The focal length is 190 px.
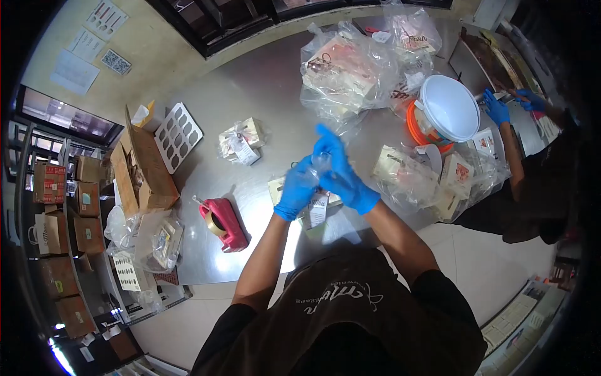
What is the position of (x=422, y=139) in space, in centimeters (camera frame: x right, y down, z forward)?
(45.0, -17.0, 56.7)

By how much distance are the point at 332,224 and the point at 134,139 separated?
36.35 inches

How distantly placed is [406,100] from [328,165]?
1.565 ft

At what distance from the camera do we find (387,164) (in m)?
0.526

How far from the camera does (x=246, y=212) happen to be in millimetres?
681

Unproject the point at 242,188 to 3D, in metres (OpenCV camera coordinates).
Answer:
(-0.204, 0.008, 0.698)

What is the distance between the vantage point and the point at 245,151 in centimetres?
64.2

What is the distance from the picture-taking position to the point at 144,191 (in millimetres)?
616

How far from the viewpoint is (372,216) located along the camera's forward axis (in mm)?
339

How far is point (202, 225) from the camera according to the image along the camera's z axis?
2.386 ft

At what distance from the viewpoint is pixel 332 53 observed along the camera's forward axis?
493mm

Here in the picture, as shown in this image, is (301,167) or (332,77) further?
(332,77)

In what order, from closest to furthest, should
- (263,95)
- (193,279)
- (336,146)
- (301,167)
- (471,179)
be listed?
1. (336,146)
2. (301,167)
3. (471,179)
4. (193,279)
5. (263,95)

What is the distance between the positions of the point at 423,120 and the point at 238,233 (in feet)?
2.358

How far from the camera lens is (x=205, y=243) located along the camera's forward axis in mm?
713

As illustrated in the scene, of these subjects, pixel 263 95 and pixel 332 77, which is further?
pixel 263 95

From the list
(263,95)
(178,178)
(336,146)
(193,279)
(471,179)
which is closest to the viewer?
(336,146)

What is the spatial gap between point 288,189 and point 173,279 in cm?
81.3

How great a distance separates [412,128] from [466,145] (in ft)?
0.910

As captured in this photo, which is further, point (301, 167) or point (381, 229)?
point (301, 167)

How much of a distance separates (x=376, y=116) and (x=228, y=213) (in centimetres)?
65.6

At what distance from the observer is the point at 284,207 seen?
0.391 metres

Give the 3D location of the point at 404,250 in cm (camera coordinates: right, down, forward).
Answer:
(21.0, 12.5, 31.6)
